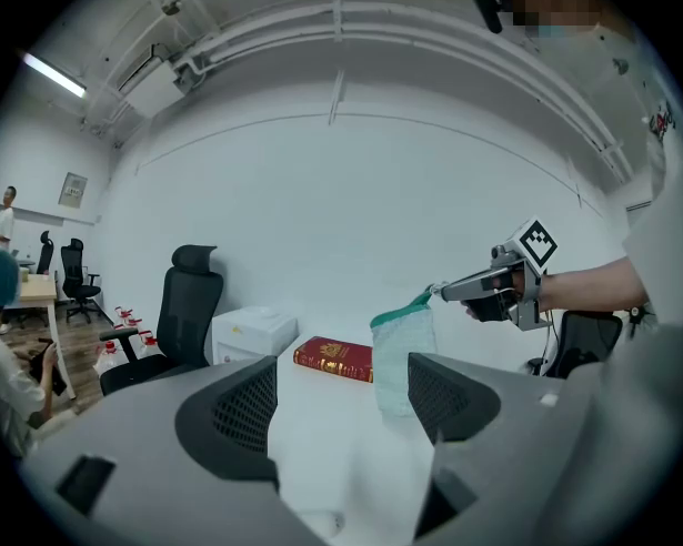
| the spot at pixel 281,323 depth value | 72.5 cm |
| camera-to-spot at pixel 281,132 distance | 97.2 cm |
| viewer distance to the spot at pixel 463,226 | 82.5 cm |
| distance from camera to the spot at pixel 379,423 | 30.1 cm |
| depth at the spot at pixel 394,137 | 88.4 cm |
| the spot at pixel 206,351 range from camera | 77.3 cm |
| the spot at pixel 230,334 depth estimate | 62.0 cm |
